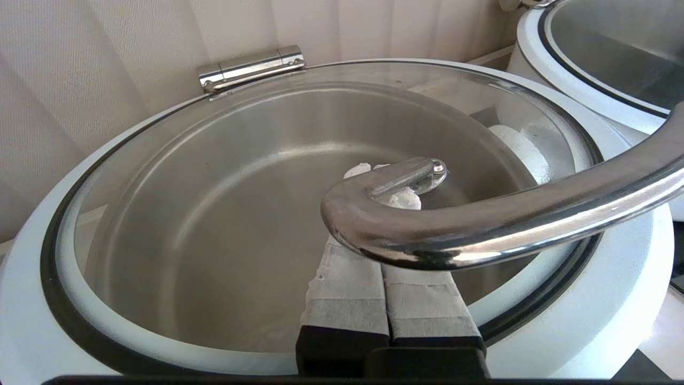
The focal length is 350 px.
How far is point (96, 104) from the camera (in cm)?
34.0
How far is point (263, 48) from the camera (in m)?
0.381
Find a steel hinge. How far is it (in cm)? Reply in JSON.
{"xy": [251, 67], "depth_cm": 36.9}
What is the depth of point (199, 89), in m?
0.378
